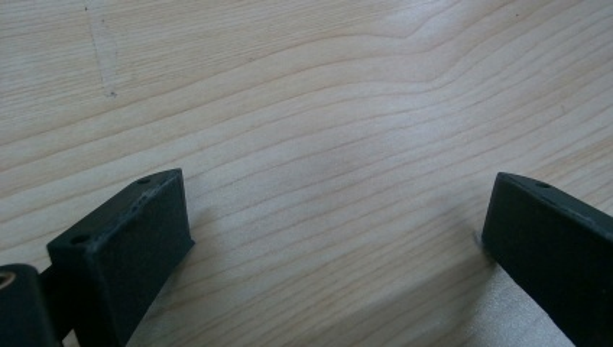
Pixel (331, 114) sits 12 cm from the camera.
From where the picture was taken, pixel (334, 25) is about 14 cm away.
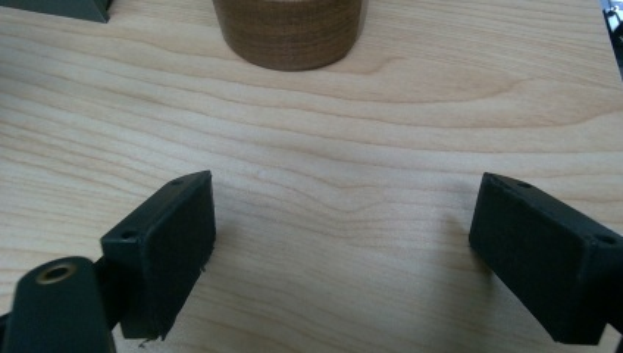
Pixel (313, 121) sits 12 cm from the camera.
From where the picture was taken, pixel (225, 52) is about 14 cm away.
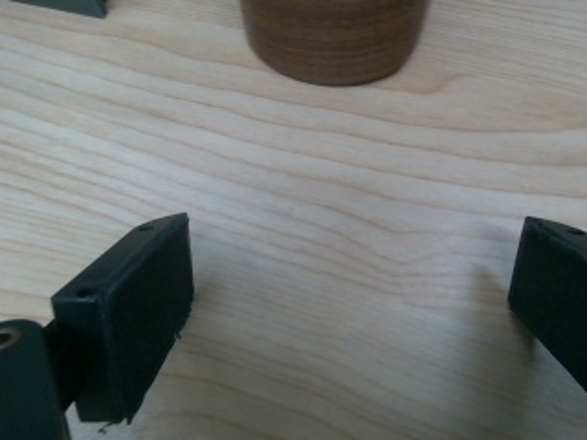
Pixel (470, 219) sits 11 cm from the camera.
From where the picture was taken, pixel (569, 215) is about 11 cm away.
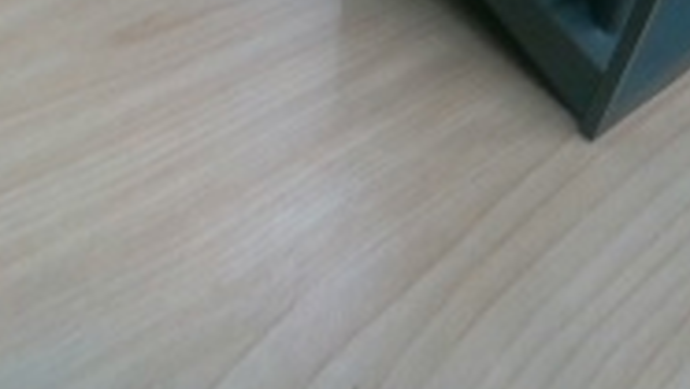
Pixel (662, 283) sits 19 cm from the camera.
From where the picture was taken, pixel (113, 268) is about 17 cm away.
